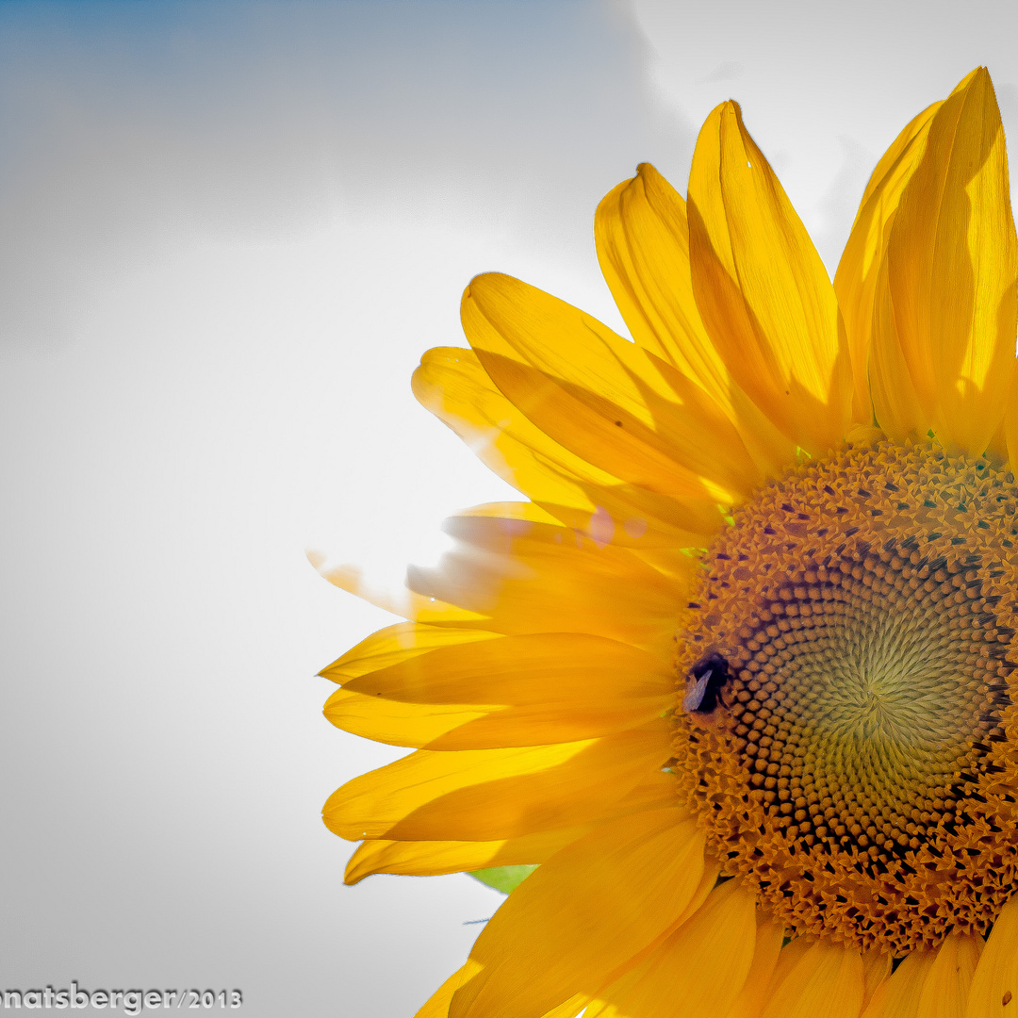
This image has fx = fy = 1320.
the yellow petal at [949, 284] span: 74 mm
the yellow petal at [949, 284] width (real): 26 mm
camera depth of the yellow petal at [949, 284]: 269 mm
